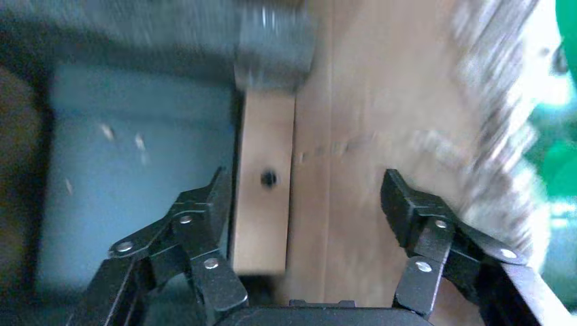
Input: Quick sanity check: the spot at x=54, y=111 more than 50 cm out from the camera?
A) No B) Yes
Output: A
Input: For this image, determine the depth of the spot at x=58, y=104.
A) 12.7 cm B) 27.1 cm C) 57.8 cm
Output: B
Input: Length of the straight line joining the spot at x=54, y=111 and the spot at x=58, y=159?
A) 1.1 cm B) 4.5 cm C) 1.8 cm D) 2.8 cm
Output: B
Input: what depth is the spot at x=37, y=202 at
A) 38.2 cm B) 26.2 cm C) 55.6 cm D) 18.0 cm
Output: B
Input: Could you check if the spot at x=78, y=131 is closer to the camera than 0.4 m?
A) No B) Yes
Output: B
